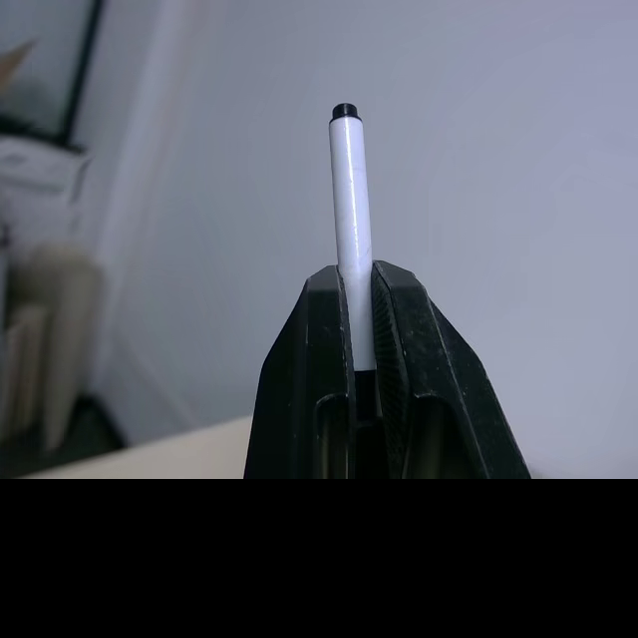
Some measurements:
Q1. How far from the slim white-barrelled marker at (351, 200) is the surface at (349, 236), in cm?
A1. about 0.9 cm

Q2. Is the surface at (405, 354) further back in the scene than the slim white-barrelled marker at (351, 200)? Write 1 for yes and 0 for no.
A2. 0

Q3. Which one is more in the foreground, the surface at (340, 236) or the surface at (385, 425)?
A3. the surface at (385, 425)

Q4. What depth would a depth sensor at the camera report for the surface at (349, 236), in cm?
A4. about 9.6 cm

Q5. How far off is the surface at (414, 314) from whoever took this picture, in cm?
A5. about 7.0 cm

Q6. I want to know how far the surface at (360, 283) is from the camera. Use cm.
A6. about 9.1 cm

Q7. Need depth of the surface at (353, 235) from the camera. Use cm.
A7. about 9.5 cm

